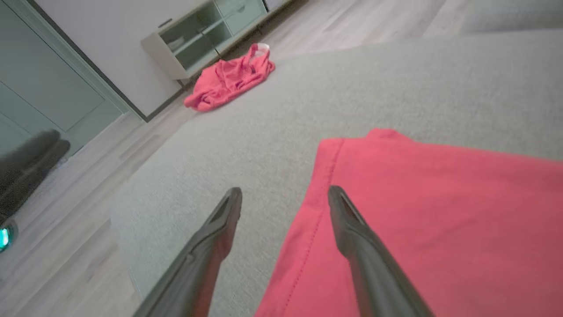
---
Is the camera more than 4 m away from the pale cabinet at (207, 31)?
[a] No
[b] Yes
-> [a] No
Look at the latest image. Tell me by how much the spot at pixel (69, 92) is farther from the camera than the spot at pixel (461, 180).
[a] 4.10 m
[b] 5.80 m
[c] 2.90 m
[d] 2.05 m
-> [d] 2.05 m
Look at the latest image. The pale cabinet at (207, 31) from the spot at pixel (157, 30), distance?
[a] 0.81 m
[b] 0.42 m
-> [b] 0.42 m
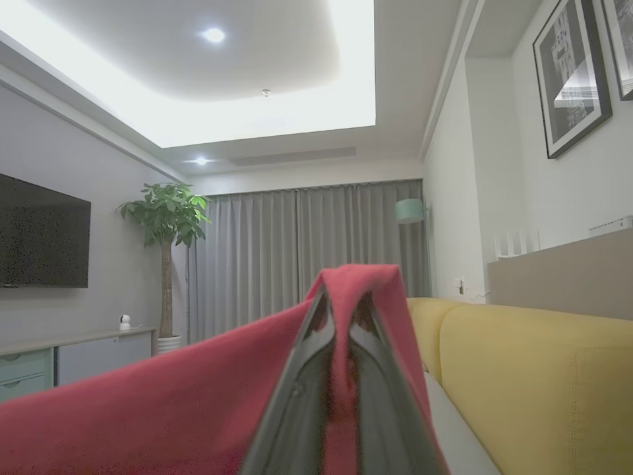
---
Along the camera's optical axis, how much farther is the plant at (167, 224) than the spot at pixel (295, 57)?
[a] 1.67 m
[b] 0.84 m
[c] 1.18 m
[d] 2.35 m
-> [b] 0.84 m
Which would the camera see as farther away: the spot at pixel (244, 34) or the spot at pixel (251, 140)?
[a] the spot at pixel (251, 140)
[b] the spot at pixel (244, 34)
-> [a] the spot at pixel (251, 140)
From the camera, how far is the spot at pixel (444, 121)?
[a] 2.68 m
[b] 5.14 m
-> [a] 2.68 m
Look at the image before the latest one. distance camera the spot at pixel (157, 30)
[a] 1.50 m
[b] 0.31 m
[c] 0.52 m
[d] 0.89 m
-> [a] 1.50 m
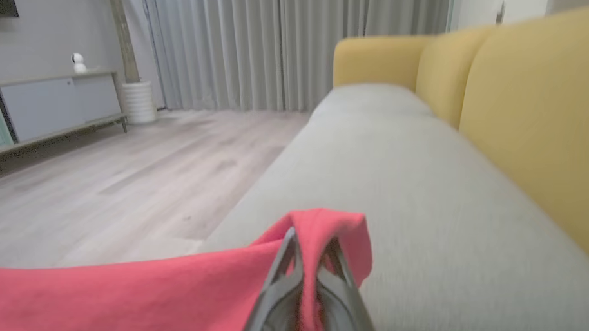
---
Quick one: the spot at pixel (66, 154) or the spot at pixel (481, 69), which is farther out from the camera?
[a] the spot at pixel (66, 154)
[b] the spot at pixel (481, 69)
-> [a] the spot at pixel (66, 154)
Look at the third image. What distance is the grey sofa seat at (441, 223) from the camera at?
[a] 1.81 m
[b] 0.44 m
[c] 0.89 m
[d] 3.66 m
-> [b] 0.44 m
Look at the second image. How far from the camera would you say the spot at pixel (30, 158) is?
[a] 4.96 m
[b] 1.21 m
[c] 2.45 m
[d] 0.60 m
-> [c] 2.45 m
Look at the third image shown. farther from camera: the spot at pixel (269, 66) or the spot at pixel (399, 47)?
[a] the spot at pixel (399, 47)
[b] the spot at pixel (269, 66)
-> [b] the spot at pixel (269, 66)
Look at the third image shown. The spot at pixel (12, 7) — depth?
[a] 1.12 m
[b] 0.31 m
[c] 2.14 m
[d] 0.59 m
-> [c] 2.14 m
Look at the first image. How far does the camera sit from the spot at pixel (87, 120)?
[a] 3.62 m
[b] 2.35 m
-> [b] 2.35 m
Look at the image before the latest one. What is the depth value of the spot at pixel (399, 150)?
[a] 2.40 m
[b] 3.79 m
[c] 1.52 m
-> [b] 3.79 m
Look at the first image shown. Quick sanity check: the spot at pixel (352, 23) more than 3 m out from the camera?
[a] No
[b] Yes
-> [a] No
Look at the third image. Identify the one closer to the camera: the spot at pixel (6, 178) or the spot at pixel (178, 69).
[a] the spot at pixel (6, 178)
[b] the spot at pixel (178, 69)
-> [a] the spot at pixel (6, 178)
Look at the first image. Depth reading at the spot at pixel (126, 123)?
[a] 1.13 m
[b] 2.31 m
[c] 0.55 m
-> [b] 2.31 m
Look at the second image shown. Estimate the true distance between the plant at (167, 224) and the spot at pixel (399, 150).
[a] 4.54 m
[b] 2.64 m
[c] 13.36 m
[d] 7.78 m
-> [b] 2.64 m
